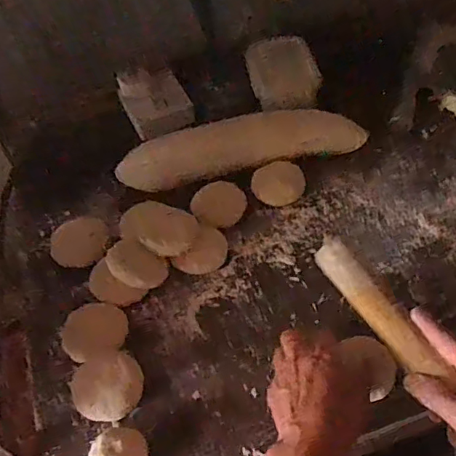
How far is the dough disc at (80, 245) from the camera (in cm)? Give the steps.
Edge pixels: (49, 241), (109, 241)
Physical size ≈ 7.2 cm
Size in pixels = 109 − 49 = 60 px
Focal length ≈ 490 px
Distance from the camera = focal length × physical size / size in pixels = 490 × 7.2 / 60 = 58.8 cm
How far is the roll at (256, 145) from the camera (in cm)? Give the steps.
Edge pixels: (114, 173), (355, 122)
Physical size ≈ 32.2 cm
Size in pixels = √((355 − 114)² + (173 − 122)²) = 246 px
Distance from the camera = focal length × physical size / size in pixels = 490 × 32.2 / 246 = 64.1 cm
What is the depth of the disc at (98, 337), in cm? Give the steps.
Edge pixels: (61, 342), (127, 317)
Physical size ≈ 7.5 cm
Size in pixels = √((127 − 61)² + (342 − 317)²) = 71 px
Distance from the camera = focal length × physical size / size in pixels = 490 × 7.5 / 71 = 51.8 cm
